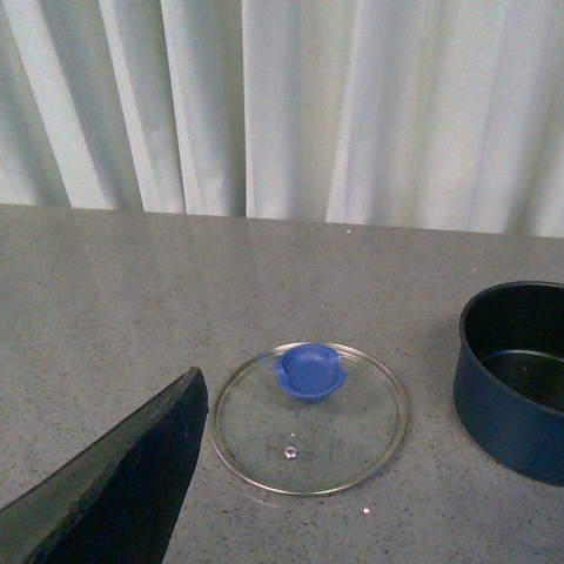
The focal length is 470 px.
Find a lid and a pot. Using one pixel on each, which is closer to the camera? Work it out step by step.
Lid: pixel (286, 443), depth ≈ 37.8 cm
Pot: pixel (534, 337), depth ≈ 46.4 cm
Depths: 37.8 < 46.4
Answer: lid
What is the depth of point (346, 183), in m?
0.698
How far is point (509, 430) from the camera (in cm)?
34.0
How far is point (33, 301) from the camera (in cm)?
54.9
